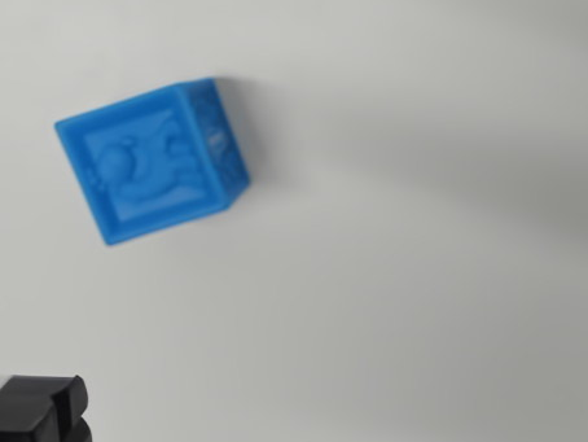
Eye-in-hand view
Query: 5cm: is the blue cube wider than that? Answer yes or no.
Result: Yes
